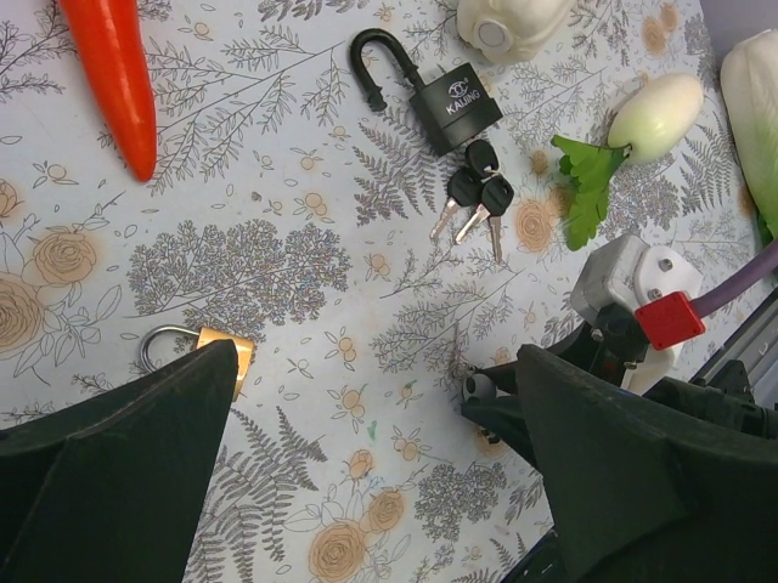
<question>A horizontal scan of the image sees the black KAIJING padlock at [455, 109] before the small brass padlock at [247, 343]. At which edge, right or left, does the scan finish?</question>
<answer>left</answer>
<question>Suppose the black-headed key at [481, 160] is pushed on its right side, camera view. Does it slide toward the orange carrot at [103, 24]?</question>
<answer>yes</answer>
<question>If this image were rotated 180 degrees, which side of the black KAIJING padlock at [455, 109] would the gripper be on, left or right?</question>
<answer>right</answer>
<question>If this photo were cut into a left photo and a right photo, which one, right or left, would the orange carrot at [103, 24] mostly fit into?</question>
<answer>left</answer>
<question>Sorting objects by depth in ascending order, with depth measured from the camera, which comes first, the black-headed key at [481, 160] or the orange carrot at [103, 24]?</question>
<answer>the orange carrot</answer>
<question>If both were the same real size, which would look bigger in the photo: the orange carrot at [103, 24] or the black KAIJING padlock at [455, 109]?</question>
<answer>the orange carrot</answer>
